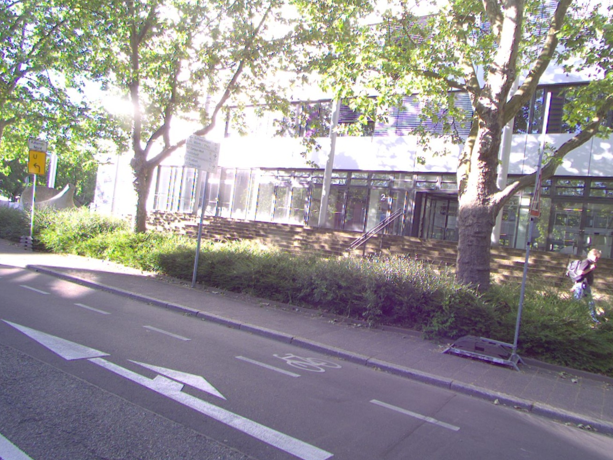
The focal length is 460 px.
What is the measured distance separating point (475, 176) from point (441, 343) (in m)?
3.07

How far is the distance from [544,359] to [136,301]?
25.5 feet

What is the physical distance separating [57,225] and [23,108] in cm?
1041

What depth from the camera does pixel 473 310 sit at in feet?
25.7

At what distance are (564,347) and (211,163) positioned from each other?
848 cm

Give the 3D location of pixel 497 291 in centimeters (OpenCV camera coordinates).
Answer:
(362, 113, 851)

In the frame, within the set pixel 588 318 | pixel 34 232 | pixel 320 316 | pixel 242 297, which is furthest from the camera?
pixel 34 232

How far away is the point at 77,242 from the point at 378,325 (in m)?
10.6

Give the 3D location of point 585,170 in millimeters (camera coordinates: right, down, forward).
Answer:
(11254, -2292, 18065)

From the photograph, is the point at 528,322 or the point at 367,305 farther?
the point at 367,305

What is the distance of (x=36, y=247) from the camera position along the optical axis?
15637 mm

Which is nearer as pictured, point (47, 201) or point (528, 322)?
point (528, 322)

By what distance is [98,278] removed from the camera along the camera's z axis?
37.4 feet

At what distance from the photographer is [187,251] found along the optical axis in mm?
12669

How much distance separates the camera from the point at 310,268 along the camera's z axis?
10.1 meters

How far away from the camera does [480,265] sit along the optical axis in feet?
27.6

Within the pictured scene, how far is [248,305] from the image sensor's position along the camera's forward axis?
10.0 m

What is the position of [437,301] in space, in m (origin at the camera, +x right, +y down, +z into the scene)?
(2.37, 1.25, 8.16)

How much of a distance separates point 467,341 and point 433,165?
15.7 metres

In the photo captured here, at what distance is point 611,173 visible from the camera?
17.5 metres

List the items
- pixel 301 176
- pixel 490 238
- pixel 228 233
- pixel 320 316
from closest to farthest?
pixel 490 238, pixel 320 316, pixel 228 233, pixel 301 176

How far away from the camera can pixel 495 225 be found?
8.56m

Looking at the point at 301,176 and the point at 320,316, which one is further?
the point at 301,176
